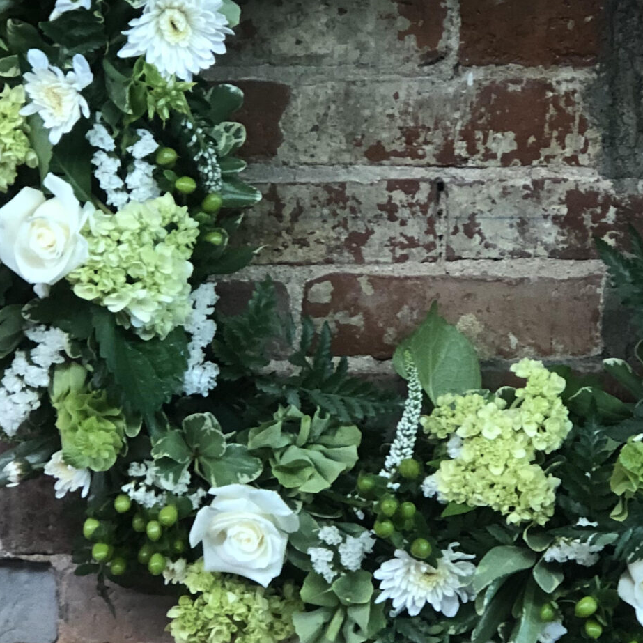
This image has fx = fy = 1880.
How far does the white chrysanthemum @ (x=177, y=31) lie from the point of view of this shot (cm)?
111.5cm

